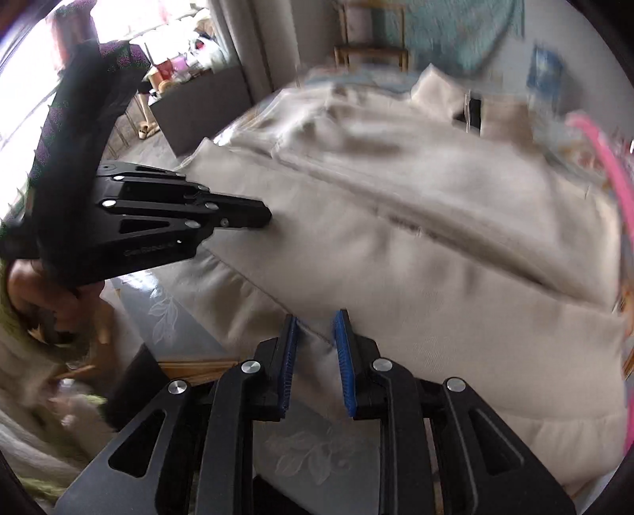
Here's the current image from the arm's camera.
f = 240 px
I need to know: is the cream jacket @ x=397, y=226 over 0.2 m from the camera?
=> no
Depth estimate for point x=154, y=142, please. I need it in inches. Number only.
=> 58.3
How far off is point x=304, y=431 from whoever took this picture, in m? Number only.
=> 0.103
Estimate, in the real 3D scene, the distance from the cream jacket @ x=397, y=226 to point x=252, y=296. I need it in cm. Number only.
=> 10.2
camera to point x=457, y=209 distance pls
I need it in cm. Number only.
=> 14.0
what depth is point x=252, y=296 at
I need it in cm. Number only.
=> 13.9
